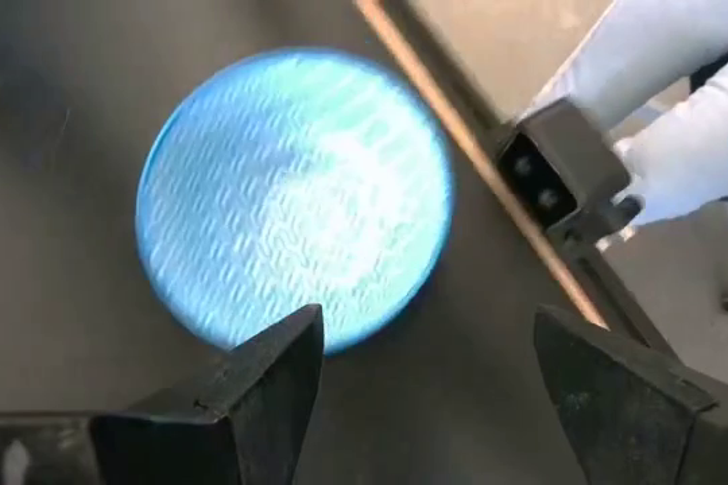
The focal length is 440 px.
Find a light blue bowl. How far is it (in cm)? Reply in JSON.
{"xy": [295, 209], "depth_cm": 19.0}
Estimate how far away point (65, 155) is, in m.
0.230
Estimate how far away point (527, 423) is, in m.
0.202
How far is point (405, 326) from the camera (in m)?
0.211
